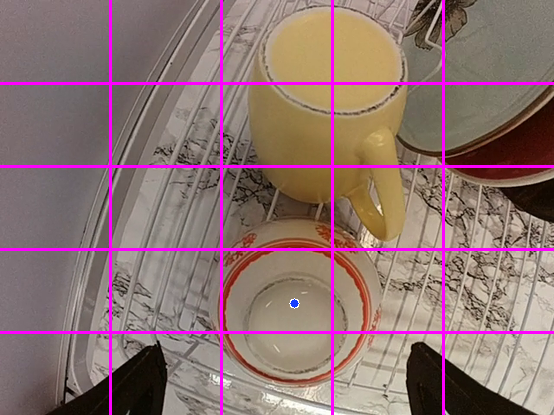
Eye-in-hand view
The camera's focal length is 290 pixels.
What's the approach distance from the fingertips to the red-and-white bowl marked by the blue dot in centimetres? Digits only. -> 3.8
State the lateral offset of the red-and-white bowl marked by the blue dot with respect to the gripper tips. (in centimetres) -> 0.4 to the right
